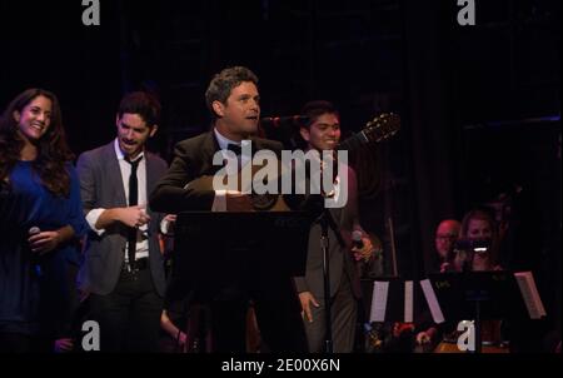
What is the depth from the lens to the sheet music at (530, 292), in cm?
1239.8
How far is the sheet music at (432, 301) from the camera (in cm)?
1327.3
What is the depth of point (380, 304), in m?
14.484
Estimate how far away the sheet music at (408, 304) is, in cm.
1435.2
